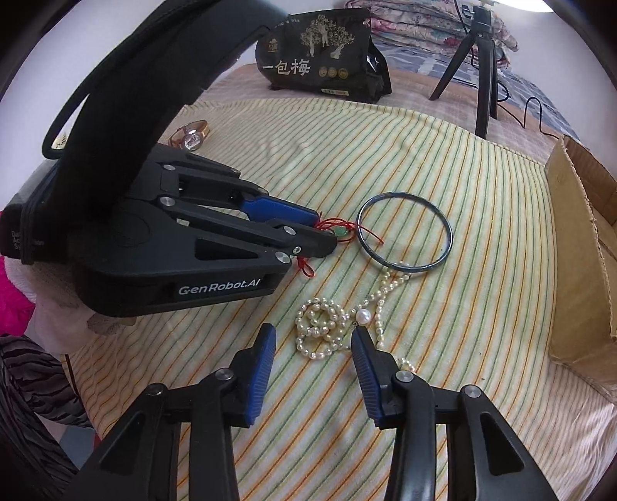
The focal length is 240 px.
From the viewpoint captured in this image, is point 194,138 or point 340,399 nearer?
point 340,399

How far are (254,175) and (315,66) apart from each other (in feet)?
0.744

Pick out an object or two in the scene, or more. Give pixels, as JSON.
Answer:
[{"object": "coiled pearl necklace", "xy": [328, 328]}]

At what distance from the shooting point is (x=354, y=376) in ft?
0.386

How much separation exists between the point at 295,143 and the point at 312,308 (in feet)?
0.583

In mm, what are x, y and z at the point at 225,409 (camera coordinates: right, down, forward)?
(-27, 44, 61)

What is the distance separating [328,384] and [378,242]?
94 millimetres

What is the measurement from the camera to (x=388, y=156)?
19.6 centimetres

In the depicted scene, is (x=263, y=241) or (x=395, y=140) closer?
(x=263, y=241)

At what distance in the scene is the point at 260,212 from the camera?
0.138 meters

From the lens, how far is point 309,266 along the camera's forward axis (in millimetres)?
152

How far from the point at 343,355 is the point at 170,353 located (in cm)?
11.8

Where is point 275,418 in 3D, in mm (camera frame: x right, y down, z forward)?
(-19, 83, 111)

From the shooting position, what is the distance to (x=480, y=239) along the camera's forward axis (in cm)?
13.9

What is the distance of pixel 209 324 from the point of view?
0.472 feet

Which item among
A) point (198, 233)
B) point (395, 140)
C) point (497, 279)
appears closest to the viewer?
point (198, 233)

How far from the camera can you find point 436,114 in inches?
9.34

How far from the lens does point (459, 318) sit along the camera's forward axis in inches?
4.70
